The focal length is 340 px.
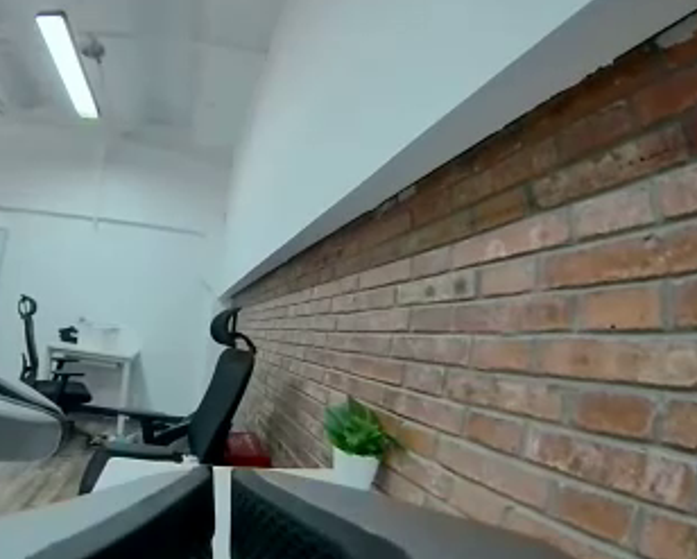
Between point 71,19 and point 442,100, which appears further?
point 71,19

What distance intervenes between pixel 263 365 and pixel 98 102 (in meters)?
3.29

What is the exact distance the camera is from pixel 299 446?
1.32 m

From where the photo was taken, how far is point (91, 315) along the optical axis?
314.1 cm

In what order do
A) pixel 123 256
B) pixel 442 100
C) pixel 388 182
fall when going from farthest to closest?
pixel 123 256 → pixel 388 182 → pixel 442 100

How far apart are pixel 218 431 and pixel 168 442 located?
76.9 centimetres

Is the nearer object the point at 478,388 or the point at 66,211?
the point at 478,388

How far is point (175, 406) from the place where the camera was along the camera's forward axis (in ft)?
11.45

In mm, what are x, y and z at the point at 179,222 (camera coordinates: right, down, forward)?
(-1970, -716, 3725)

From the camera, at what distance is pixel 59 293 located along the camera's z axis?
2.98m

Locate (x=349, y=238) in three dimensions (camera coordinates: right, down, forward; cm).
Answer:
(0.6, -13.6, 118.5)

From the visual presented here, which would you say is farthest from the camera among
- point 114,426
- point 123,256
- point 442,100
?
point 123,256

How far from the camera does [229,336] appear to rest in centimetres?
148.3

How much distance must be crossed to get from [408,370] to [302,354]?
0.74m

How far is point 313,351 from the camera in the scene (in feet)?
4.39

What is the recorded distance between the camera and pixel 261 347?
215.6cm

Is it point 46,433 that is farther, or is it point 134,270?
point 134,270

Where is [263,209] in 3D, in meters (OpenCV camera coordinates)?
(-0.457, -0.399, 1.869)

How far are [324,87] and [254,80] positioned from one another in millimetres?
2125

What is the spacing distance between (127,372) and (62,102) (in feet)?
10.85

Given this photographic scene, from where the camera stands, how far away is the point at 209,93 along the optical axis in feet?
9.45

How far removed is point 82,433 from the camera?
2.47 metres

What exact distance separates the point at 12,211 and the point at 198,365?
3.10 metres
